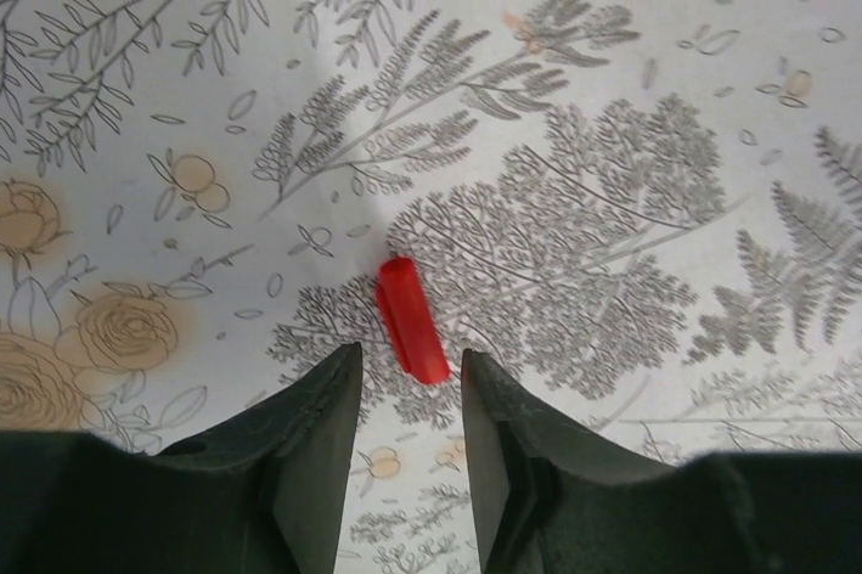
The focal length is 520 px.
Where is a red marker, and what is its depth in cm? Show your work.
Location: (399, 288)
Endpoints: (388, 330), (430, 315)
Span in pixels = sqrt((430 - 388)^2 + (330 - 315)^2) = 45 px
Real span ≈ 1.4 cm
Depth = focal length * real span / span in pixels = 520 * 1.4 / 45 = 16.2 cm
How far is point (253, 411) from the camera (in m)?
0.095
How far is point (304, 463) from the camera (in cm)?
8.6
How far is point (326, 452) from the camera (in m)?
0.108
